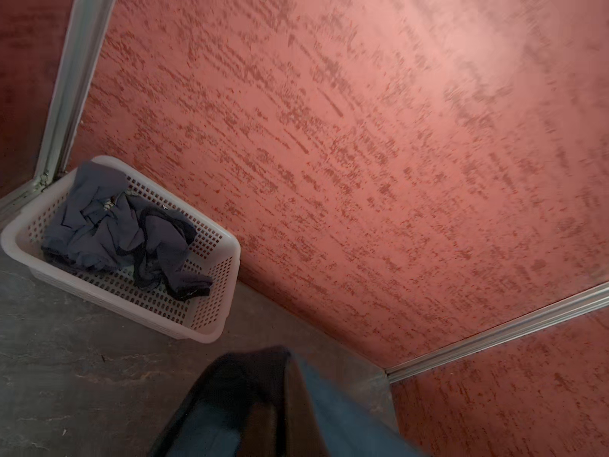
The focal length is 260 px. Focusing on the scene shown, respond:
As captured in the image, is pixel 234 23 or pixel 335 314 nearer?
pixel 234 23

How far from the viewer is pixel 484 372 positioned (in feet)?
2.773

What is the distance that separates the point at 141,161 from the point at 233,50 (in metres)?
0.294

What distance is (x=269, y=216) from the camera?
600mm

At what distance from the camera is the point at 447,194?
0.564 meters

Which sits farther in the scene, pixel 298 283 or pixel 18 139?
pixel 298 283

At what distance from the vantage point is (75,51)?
0.375 m

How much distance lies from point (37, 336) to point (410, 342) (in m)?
0.967

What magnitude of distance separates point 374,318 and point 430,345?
0.256 m

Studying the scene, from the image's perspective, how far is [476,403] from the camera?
819 millimetres

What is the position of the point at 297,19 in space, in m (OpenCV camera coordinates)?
(-0.012, -0.294, 0.385)

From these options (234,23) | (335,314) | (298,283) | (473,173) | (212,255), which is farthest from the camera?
(335,314)

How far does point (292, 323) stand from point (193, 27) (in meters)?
0.695

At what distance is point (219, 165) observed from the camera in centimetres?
52.3

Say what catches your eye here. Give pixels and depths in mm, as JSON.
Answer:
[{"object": "white perforated plastic basket", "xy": [206, 332], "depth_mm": 466}]

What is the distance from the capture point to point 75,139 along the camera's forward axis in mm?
488

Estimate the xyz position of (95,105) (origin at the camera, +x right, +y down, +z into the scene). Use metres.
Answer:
(-0.400, -0.219, 0.451)

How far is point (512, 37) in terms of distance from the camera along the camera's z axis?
1.329ft
